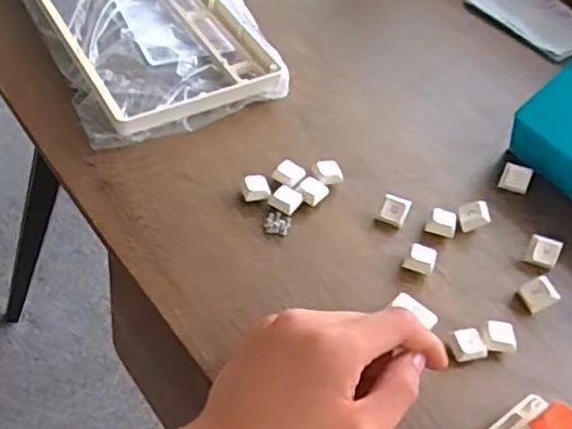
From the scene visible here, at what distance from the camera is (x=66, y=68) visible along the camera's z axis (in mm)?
517

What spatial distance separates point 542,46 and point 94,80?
1.285ft

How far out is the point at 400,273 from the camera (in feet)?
1.441

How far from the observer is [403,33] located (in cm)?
62.5

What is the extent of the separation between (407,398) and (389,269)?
13.6cm

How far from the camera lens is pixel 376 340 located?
0.312 metres

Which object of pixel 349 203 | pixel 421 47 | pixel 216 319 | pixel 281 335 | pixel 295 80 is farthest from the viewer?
pixel 421 47

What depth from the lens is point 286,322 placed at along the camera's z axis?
314 mm

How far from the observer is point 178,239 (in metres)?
0.422

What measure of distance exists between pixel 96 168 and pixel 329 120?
0.184 metres

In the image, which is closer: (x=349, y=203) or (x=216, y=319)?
(x=216, y=319)

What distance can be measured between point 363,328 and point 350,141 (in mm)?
231

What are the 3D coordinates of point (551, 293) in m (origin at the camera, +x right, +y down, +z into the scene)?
(0.156, 0.049, 0.427)

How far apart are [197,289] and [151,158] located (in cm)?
11.9

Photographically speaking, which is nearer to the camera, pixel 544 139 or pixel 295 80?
pixel 544 139

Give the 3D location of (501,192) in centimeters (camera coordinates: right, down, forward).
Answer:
(14.8, -1.3, 50.3)

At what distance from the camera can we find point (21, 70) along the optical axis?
1.663 feet

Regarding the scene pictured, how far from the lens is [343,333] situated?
30.5 cm

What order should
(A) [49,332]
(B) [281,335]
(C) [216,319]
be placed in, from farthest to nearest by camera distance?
(A) [49,332] > (C) [216,319] > (B) [281,335]

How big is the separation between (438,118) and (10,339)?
90.8 centimetres

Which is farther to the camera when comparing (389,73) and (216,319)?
(389,73)

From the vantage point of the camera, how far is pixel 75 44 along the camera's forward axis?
524mm

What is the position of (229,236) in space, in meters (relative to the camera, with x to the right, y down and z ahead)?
(-0.039, 0.015, 0.432)
